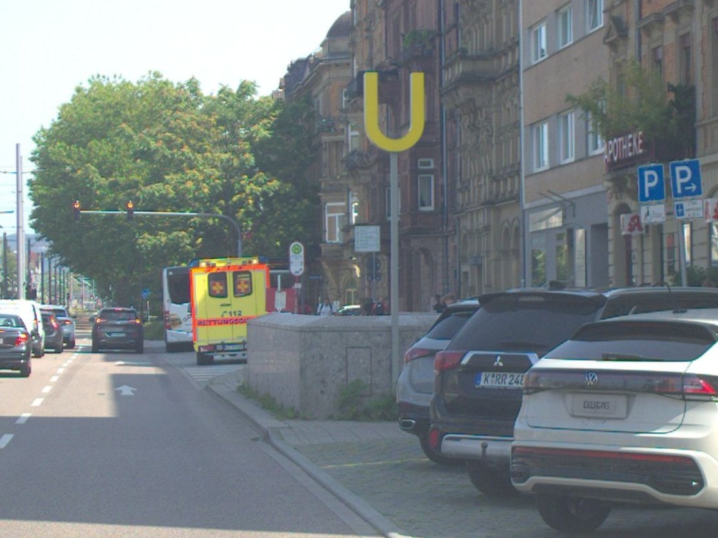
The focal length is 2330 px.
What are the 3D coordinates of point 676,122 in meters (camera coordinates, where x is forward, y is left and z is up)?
(53.92, -7.28, 3.34)

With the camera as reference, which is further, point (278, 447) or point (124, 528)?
point (278, 447)

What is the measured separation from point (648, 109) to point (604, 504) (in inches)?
1721

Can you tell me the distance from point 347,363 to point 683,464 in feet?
53.2

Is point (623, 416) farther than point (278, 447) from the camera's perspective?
No

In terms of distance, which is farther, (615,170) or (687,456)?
(615,170)

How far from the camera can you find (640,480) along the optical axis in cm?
1433

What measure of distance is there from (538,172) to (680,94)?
2340 cm

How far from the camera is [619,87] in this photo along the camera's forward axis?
58.4 metres

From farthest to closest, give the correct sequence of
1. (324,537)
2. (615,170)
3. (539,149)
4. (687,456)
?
(539,149), (615,170), (324,537), (687,456)

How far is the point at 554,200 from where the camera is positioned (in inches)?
2941

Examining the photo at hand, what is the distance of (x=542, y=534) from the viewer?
15.3 m

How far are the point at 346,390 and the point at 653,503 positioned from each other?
620 inches

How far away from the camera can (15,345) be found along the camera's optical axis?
164ft

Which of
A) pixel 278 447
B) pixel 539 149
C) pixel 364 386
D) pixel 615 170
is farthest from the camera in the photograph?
pixel 539 149

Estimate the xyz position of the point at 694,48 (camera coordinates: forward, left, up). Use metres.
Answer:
(56.13, -8.00, 5.24)

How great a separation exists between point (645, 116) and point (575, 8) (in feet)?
44.1

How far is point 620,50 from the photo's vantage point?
6437 centimetres

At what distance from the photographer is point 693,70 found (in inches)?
2218

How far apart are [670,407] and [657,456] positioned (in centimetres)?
31

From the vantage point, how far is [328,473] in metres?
21.0

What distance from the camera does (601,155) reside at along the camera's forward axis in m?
67.6

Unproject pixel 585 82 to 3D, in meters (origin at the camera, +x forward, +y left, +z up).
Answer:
(70.01, -6.75, 5.54)
